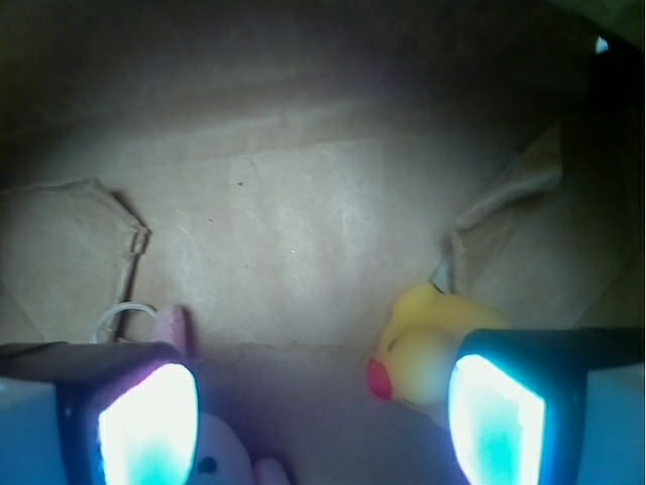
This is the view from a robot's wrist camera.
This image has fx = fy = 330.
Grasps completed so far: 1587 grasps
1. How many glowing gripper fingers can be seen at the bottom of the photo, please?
Two
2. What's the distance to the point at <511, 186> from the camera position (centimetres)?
8.2 cm
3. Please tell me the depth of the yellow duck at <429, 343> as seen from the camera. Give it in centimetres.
7.3 cm
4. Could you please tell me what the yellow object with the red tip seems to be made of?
Rubber or soft plastic
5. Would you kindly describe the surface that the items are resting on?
Brown paper or cardboard
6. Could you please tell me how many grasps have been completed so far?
So far, 1587 grasps have been completed.
